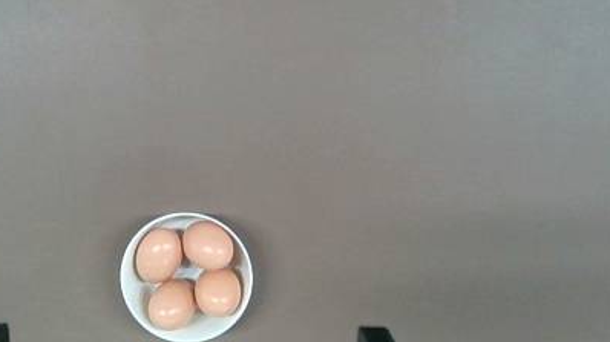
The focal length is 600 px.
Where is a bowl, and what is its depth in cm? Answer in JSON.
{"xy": [137, 290], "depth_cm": 54.8}
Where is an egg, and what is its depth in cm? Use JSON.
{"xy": [160, 250], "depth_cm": 52.7}
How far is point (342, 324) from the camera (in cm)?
57.3
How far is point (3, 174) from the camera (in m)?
0.58
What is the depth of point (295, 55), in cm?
56.3
